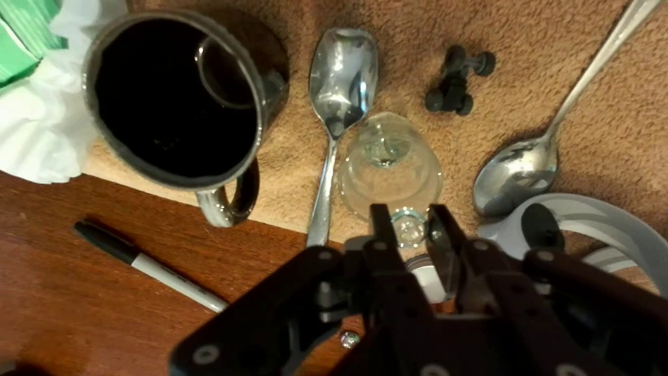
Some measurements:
<question>For point (565, 175) and point (156, 315), whose distance to the camera is larger?</question>
<answer>point (156, 315)</answer>
<question>Could you tell me how far apart point (12, 343) and point (156, 315) really are? No need to be exact. Don't use digits.</question>
<answer>one hundred eighty-one millimetres</answer>
<question>Which one is closer to the lens, point (12, 343) or point (606, 220), in this image?</question>
<answer>point (606, 220)</answer>
<question>For this image, determine the depth of point (335, 220). No need to be exact. Don't use digits.</question>
<answer>two hundred seventy-four millimetres</answer>
<question>depth of point (584, 323)
No need to be exact. Don't use digits.</question>
<answer>one hundred thirteen millimetres</answer>
